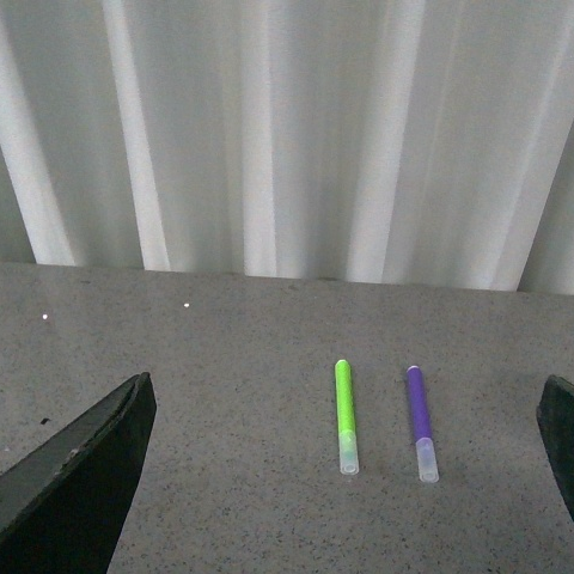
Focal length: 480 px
Determine the vertical component, in the gripper camera image, of the purple pen located at (419, 419)'s offset from the gripper's pointing line. 256 mm down
is the gripper right of the purple pen located at (419, 419)
Answer yes or no. No
Along the line the hand is pointing, how far ahead of the fingertips does the purple pen located at (419, 419) lie? 252 mm
